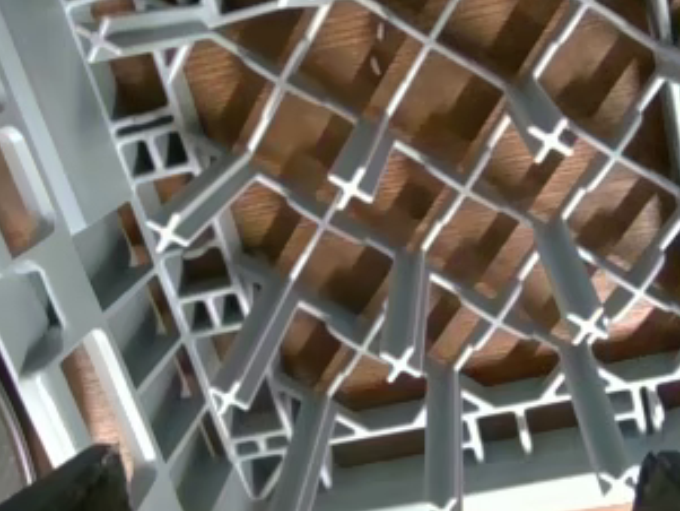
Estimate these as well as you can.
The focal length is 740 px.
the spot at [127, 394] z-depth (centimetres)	25.6
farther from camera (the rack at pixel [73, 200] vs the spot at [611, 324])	spot at [611, 324]
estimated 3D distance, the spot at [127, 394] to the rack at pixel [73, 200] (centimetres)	6.8
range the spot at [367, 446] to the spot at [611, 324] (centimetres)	11.5
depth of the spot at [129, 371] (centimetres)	26.7
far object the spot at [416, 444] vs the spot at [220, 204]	spot at [416, 444]
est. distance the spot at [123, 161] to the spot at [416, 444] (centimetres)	16.6
